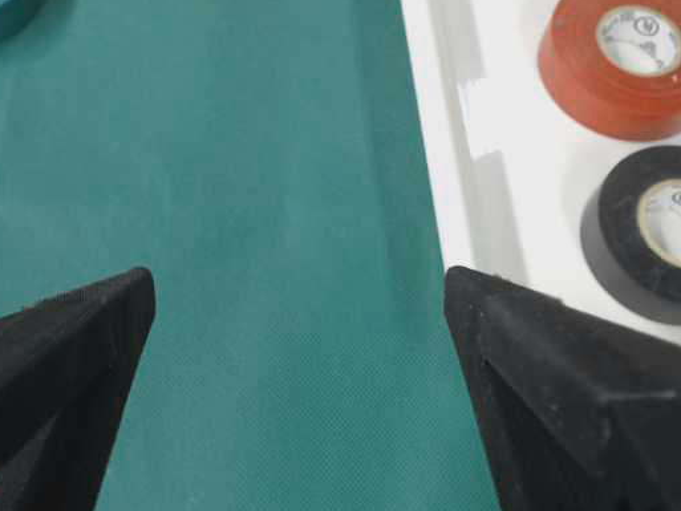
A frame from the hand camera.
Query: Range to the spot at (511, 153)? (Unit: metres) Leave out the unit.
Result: 0.342
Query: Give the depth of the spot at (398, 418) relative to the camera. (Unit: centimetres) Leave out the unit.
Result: 29.2
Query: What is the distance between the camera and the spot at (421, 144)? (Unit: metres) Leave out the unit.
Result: 0.341
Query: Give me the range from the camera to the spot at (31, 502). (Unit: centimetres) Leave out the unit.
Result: 11.7
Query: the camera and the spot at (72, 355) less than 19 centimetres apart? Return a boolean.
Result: true
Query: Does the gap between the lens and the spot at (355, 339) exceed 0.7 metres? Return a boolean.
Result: false
